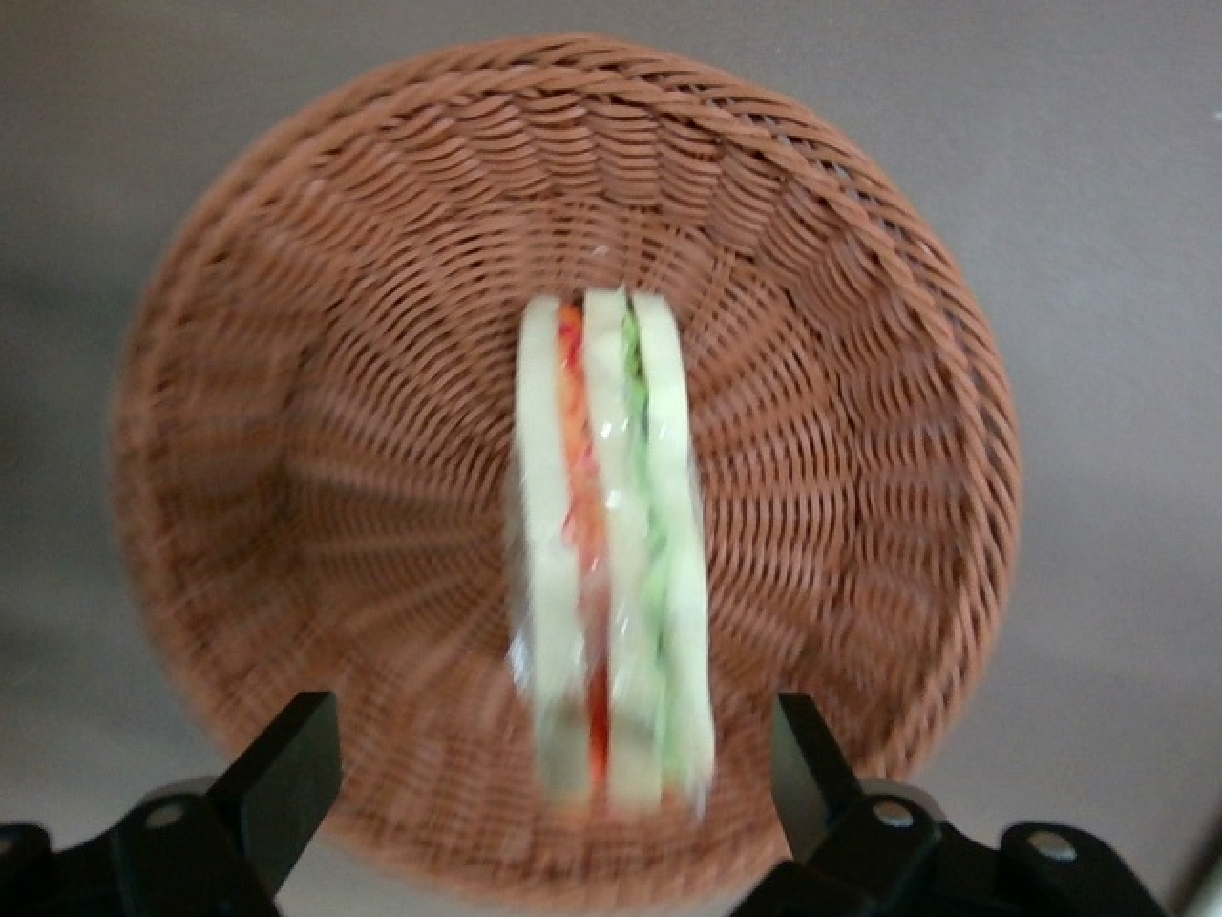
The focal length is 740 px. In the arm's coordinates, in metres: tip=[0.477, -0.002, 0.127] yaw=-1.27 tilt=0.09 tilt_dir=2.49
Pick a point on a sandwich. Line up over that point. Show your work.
Sandwich: at (608, 556)
Spot straight below the gripper: (575, 651)
Offset right in the picture ≈ 0.008 m
Offset up in the picture ≈ 0.023 m
Picture right, in the arm's axes = (cos(yaw), sin(yaw)) = (cos(-1.27), sin(-1.27)) = (0.296, -0.955)
Picture up, in the arm's axes = (-sin(yaw), cos(yaw)) = (0.955, 0.296)
Move = offset right · picture right + offset up · picture up = 0.008 · (0.296, -0.955) + 0.023 · (0.955, 0.296) = (0.024, -0.001) m
New position = tip + move = (0.477, -0.002) + (0.024, -0.001) = (0.501, -0.003) m
Distance to move = √(0.024² + (-0.001)²) = 0.024 m
Lined up to begin with (within 0.02 m)? 0.024 ≥ 0.02, so no
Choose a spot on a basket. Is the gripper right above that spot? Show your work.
Basket: at (270, 442)
Spot straight below the gripper: (575, 651)
Offset right in the picture ≈ -0.128 m
Offset up in the picture ≈ 0.037 m
Picture right, in the arm's axes = (cos(yaw), sin(yaw)) = (cos(-1.27), sin(-1.27)) = (0.296, -0.955)
Picture up, in the arm's axes = (-sin(yaw), cos(yaw)) = (0.955, 0.296)
Move = offset right · picture right + offset up · picture up = -0.128 · (0.296, -0.955) + 0.037 · (0.955, 0.296) = (-0.003, 0.133) m
New position = tip + move = (0.477, -0.002) + (-0.003, 0.133) = (0.474, 0.131) m
Distance to move = √((-0.003)² + 0.133²) = 0.133 m
Lined up (within 0.02 m)? 0.133 ≥ 0.02, so no
